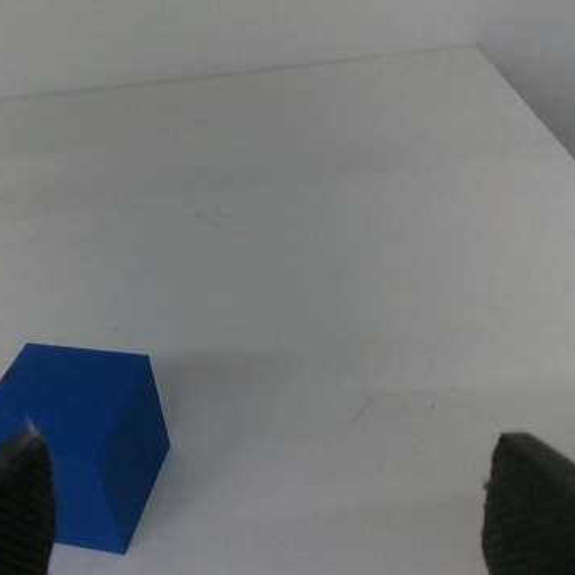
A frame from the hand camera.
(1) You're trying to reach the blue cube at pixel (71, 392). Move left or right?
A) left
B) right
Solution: A)
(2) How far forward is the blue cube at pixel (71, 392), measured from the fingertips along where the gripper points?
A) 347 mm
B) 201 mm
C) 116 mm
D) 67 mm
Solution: C)
